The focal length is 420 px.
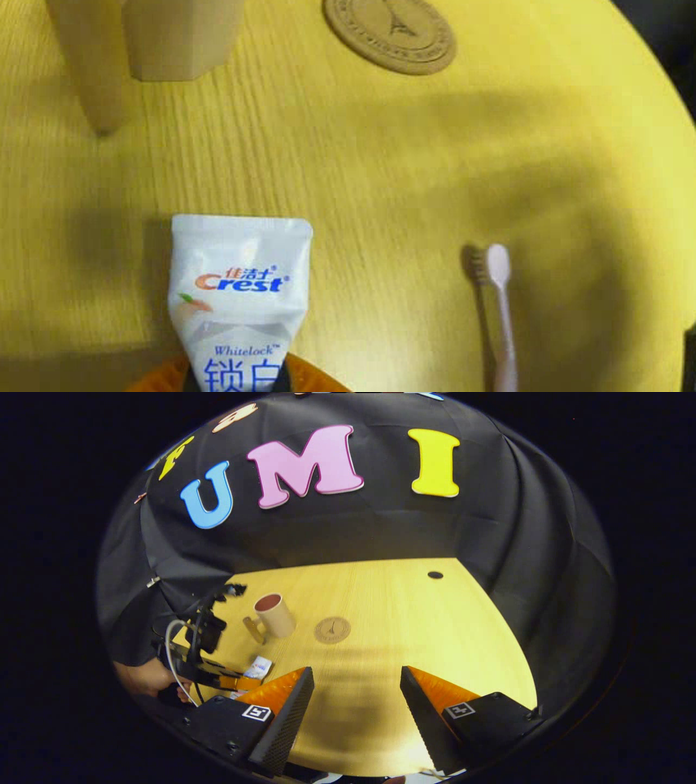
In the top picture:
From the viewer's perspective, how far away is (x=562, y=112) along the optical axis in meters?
0.29

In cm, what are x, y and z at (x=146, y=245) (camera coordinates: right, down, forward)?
(-8.4, 2.5, 15.7)

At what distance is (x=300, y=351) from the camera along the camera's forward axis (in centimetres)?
16.6

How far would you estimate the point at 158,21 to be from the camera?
0.448 ft

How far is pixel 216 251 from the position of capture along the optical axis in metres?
0.13

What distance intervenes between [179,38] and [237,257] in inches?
4.23

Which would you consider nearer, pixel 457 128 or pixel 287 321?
pixel 287 321

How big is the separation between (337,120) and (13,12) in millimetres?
216

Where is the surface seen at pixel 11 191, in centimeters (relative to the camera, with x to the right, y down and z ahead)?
(-15.1, -0.2, 14.0)

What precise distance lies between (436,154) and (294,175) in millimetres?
84

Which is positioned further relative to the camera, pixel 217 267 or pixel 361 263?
pixel 361 263

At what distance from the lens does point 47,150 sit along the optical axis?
0.15 m

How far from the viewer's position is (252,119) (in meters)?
0.19

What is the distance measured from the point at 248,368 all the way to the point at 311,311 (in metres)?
0.06

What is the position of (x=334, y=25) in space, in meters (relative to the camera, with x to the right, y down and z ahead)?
(-0.003, -0.117, 0.232)

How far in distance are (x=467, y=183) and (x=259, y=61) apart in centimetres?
13.9

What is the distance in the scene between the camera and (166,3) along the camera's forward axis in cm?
12.8

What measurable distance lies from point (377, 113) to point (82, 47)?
15.5 cm

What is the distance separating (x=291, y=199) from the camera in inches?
7.39

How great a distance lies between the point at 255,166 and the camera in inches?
7.37

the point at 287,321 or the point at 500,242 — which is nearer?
the point at 287,321

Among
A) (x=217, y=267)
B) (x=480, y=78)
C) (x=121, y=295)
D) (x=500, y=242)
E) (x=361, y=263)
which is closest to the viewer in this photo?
(x=217, y=267)

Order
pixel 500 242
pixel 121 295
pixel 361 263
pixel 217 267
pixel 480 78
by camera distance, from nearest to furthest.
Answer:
pixel 217 267 < pixel 121 295 < pixel 361 263 < pixel 500 242 < pixel 480 78
